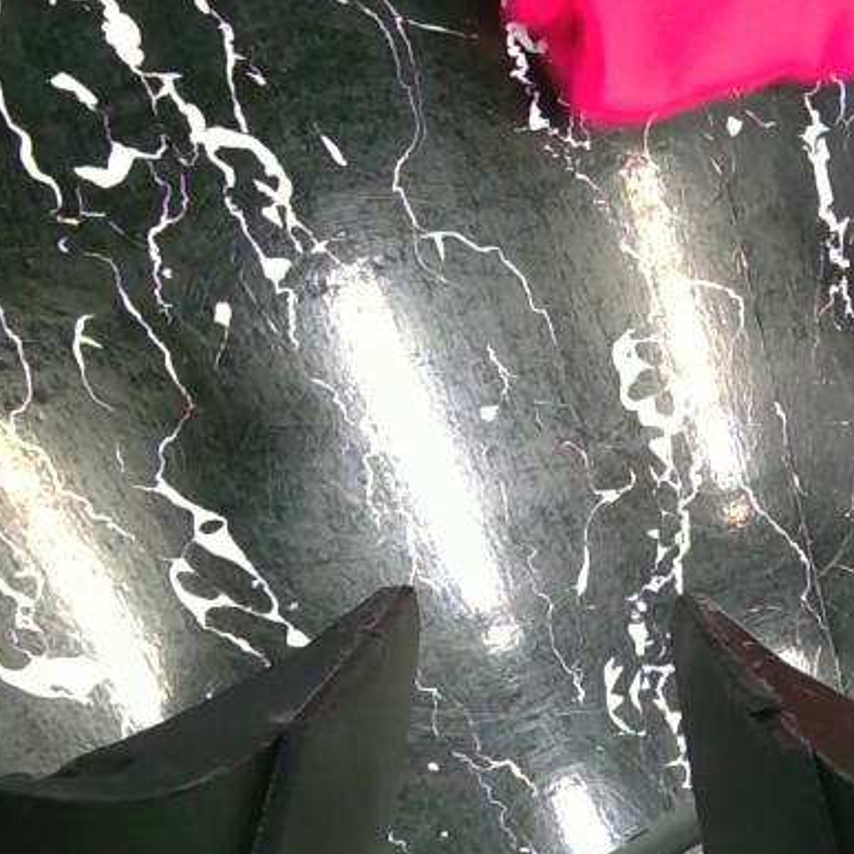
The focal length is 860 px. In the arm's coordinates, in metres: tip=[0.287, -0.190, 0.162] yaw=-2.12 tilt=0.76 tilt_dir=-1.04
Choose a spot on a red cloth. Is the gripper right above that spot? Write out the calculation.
Red cloth: at (647, 38)
Spot straight below the gripper: (363, 466)
Gap right in the image ≈ 0.078 m
Gap up in the image ≈ 0.129 m
Image right, in the arm's axes = (cos(yaw), sin(yaw)) = (cos(-2.12), sin(-2.12)) = (-0.522, -0.853)
Image up, in the arm's axes = (-sin(yaw), cos(yaw)) = (0.853, -0.522)
Move = gap right × image right + gap up × image up = 0.078 × (-0.522, -0.853) + 0.129 × (0.853, -0.522) = (0.069, -0.134) m
Goal = tip + move = (0.287, -0.190) + (0.069, -0.134) = (0.356, -0.324) m
Length of the move = √(0.069² + (-0.134)²) = 0.151 m
Lined up (within 0.02 m)? 0.151 ≥ 0.02, so no
